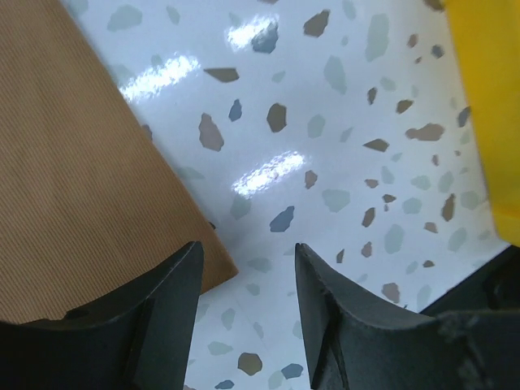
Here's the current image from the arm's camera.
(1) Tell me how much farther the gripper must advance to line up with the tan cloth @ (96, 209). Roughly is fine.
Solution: 24 millimetres in the pointing direction.
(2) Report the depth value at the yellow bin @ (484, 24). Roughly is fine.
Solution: Somewhere near 175 millimetres.
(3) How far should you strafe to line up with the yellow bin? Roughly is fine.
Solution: About 132 millimetres to the right, I think.
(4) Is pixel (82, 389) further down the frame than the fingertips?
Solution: Yes.
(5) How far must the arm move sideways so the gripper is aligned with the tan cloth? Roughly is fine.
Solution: From here, 79 millimetres to the left.
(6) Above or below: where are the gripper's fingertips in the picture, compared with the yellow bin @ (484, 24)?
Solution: In the picture, the gripper's fingertips are below the yellow bin @ (484, 24).
